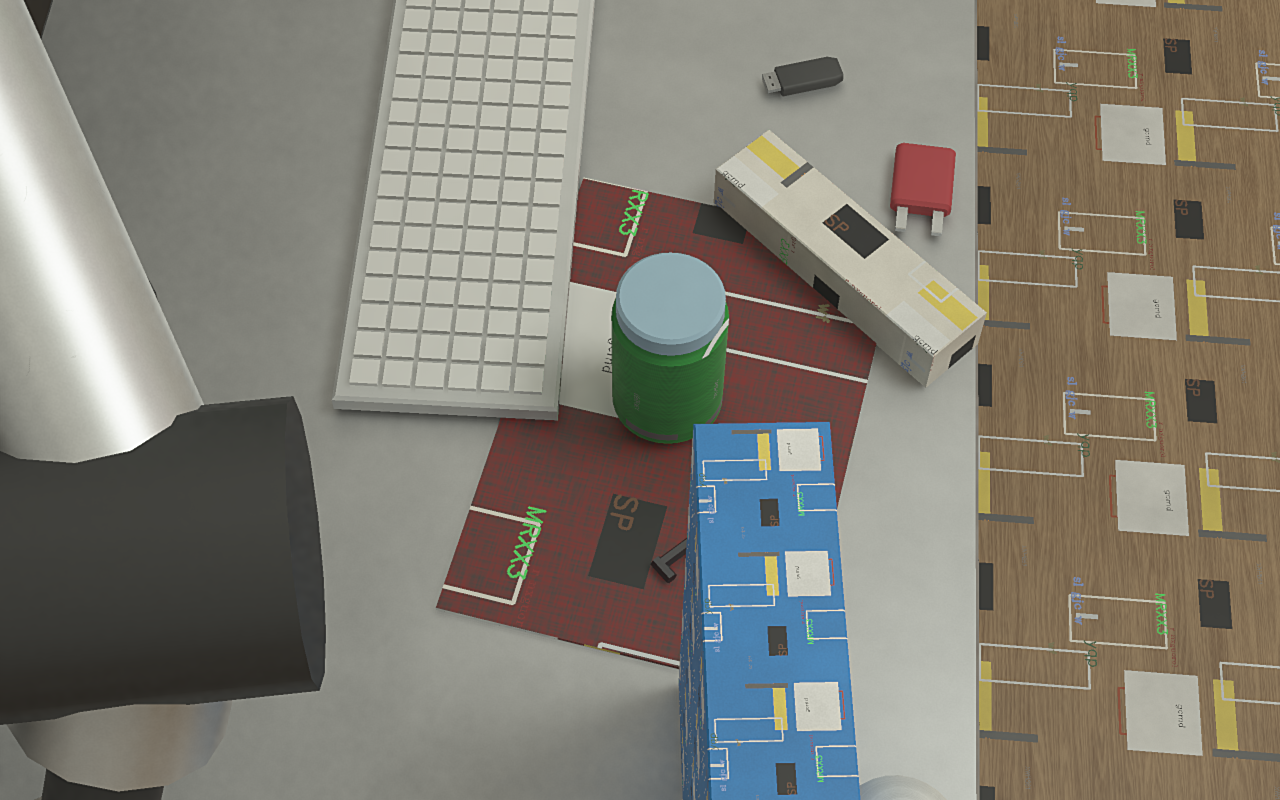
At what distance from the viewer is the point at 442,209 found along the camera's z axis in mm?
1225

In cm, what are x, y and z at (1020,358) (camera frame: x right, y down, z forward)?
(40.6, -4.4, 215.8)

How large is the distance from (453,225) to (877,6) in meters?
0.331

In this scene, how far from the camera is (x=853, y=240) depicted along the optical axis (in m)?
1.195

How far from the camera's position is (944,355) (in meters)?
1.168

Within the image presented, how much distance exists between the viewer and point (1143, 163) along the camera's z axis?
2291 millimetres

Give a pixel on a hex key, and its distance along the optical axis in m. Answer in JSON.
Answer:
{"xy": [669, 560], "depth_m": 1.118}

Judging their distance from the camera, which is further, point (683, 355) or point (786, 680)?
point (683, 355)

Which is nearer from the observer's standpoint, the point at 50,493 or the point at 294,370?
the point at 50,493

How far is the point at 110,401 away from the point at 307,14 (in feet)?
2.395

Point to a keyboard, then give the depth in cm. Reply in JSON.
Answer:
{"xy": [469, 211], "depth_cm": 122.5}

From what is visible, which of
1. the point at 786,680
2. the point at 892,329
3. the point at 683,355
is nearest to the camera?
the point at 786,680

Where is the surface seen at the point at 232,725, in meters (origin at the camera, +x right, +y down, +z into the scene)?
(-0.217, 0.173, 1.077)

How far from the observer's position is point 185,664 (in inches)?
25.27

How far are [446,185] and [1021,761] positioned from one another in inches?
38.18

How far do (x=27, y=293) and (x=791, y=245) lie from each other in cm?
63.3

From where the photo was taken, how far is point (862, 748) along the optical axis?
3.518 ft

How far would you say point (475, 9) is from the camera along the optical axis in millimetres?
1307

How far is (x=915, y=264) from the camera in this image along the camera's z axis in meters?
1.187
